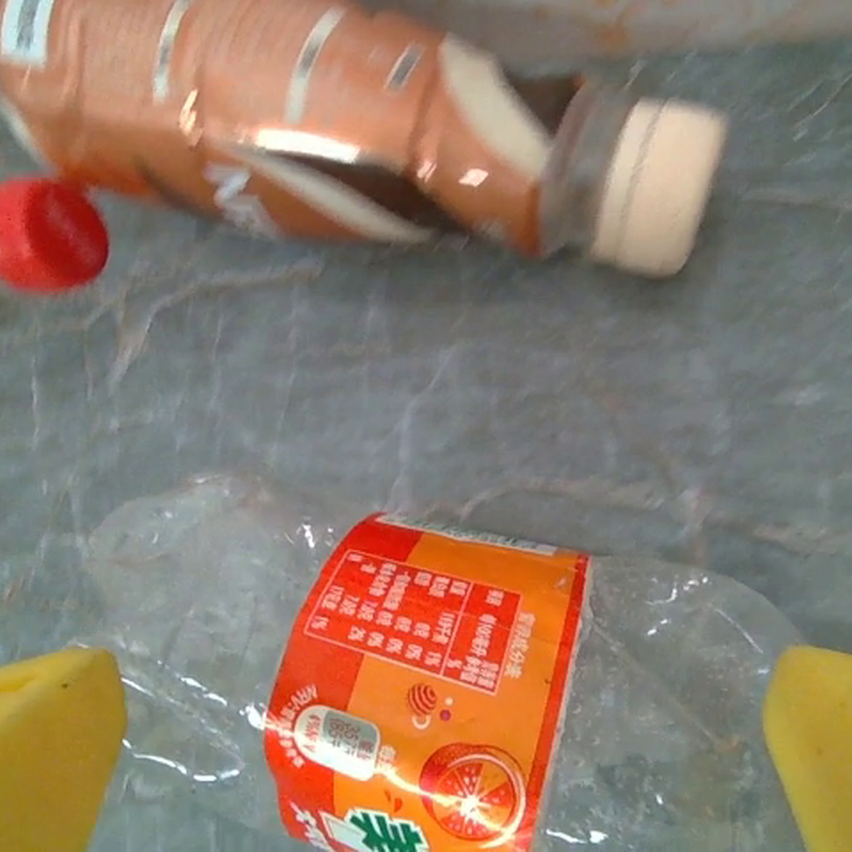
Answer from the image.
### Checking: how far is the brown-sleeved bottle at (313, 125) from my camera right now?
~13.9 centimeters

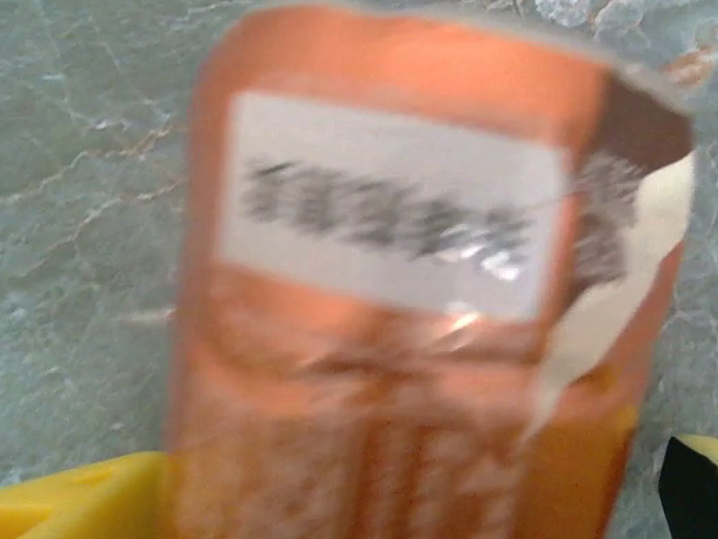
### Checking: how far is the small plastic bottle at (406, 332) from my camera right now?
~7.3 centimeters

